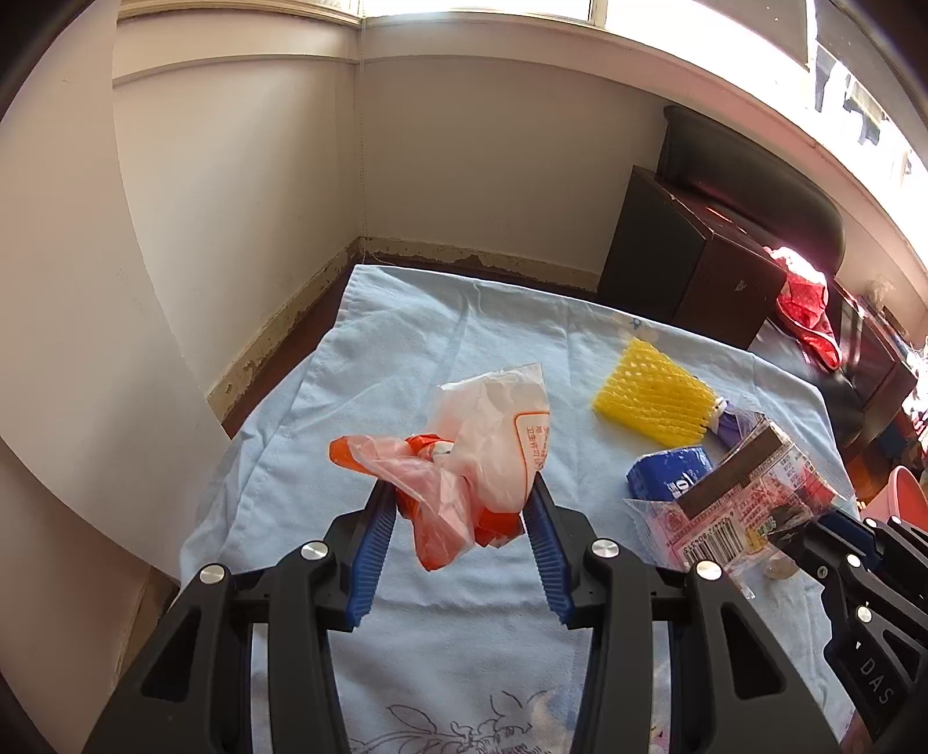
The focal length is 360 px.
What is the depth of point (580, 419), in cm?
22.3
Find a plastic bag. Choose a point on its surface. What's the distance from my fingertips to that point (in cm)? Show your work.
Where the fingertips would meet: pixel (460, 486), depth ≈ 13.1 cm
Plastic bag: pixel (462, 477), depth ≈ 9.9 cm
Forward = object depth − fingertip depth = 9.9 − 13.1 = -3.2 cm
Right of the fingertips ≈ 0.1 cm
Down from the fingertips ≈ -1.1 cm
Distance = √(forward² + right² + down²) = √((-3.2)² + 0.1² + (-1.1)²) = 3.4 cm
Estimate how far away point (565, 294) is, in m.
1.25
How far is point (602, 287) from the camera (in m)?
1.19
